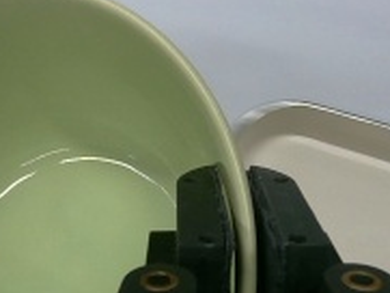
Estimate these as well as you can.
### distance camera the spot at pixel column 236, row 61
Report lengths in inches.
9.9 in

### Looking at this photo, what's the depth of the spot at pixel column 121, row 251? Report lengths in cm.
13.0 cm

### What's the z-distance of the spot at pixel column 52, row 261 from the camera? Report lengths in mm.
132 mm

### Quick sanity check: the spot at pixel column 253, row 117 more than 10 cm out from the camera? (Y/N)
Y

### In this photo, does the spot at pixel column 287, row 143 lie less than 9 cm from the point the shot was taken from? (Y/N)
N

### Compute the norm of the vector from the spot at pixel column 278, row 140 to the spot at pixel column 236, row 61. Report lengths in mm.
54 mm

